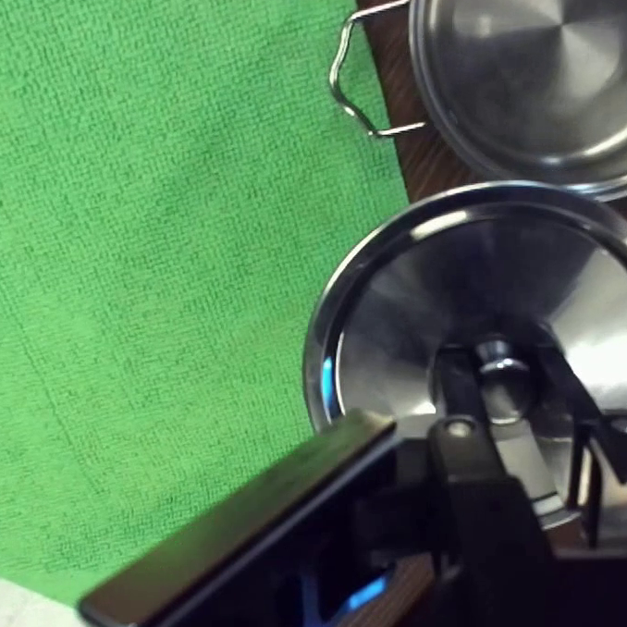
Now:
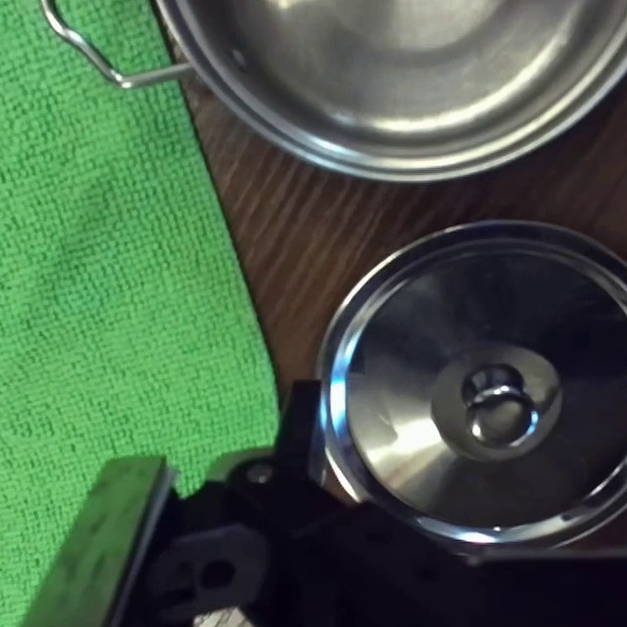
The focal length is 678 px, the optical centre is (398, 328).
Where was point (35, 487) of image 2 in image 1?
[254, 421]
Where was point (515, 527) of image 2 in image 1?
hidden
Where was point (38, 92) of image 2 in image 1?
[288, 134]
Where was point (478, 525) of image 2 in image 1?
hidden
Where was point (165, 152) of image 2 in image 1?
[377, 175]
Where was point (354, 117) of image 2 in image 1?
[518, 153]
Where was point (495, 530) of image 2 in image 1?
hidden
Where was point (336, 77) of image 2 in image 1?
[506, 125]
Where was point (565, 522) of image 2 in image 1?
out of view
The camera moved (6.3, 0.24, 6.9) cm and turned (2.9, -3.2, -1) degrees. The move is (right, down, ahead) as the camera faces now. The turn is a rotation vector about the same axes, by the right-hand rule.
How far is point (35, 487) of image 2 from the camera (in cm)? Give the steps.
In image 1: (254, 421)
Lens distortion: small
Without the rotation = (254, 421) rotated by (-2.9, 3.2, 1) degrees = (290, 453)
Disparity in x = 290 − 35 = 255 px
Pixels from centre = 290 − 398 = -108 px
Depth = (focal length × move right − pixels from centre × move ahead) / disparity = (678 × 6.3 − (-108) × 6.9) / 255 = (4271.4 − (-745.2)) / 255 = 5016.6 / 255 = 19.7 cm
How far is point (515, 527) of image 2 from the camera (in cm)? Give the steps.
In image 1: hidden, so can't triangulate
Depth by eye ≈ 19.0 cm
